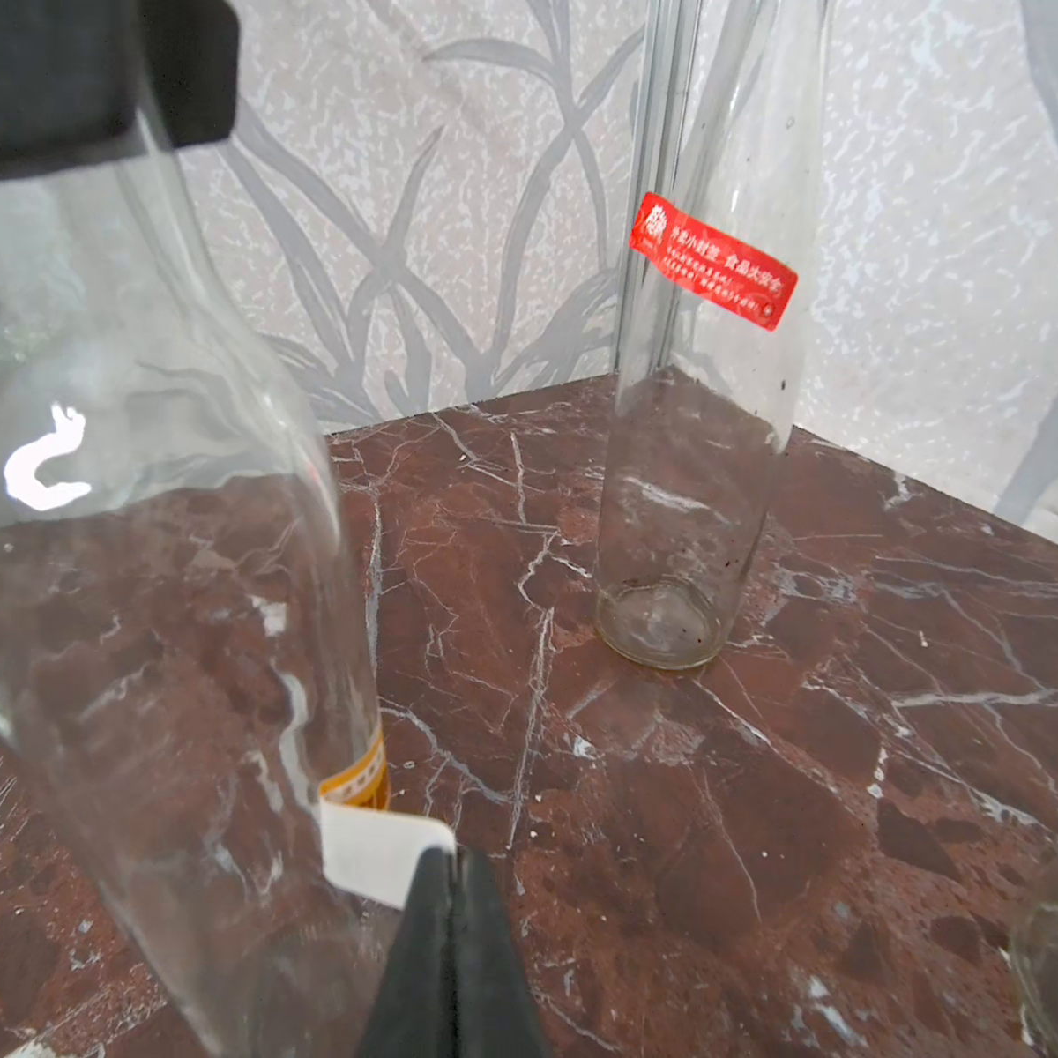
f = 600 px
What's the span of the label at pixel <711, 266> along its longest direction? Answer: 68 mm.
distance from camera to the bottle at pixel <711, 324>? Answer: 224 mm.
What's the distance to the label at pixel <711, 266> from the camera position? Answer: 216 mm.
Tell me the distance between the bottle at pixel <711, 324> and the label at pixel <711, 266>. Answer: 19 mm.
